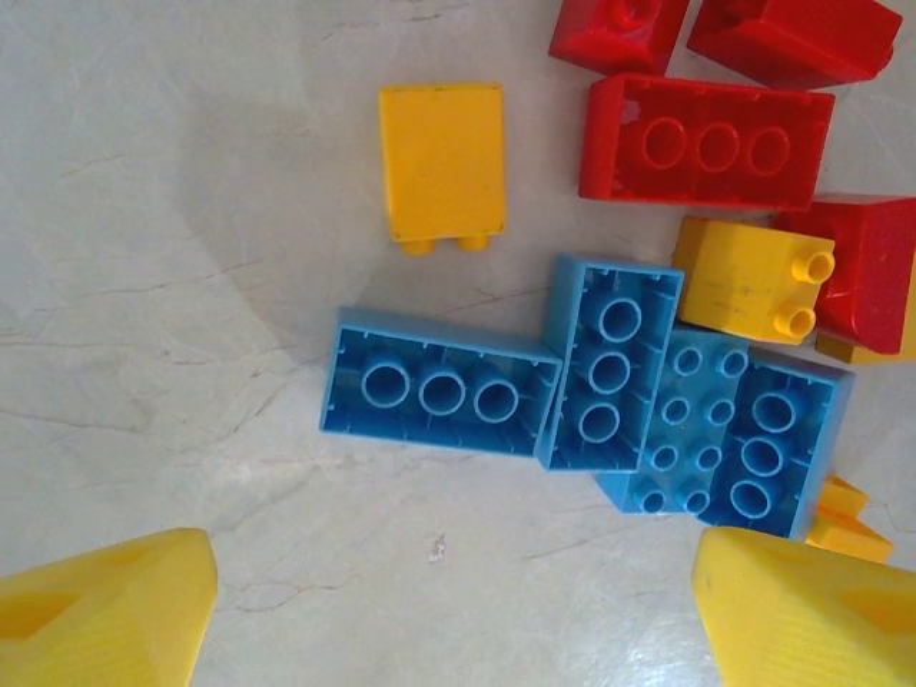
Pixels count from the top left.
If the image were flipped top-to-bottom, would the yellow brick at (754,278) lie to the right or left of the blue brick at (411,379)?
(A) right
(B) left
(A)
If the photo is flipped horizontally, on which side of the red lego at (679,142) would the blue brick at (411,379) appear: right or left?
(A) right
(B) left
(A)
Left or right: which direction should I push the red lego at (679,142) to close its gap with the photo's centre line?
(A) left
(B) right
(A)
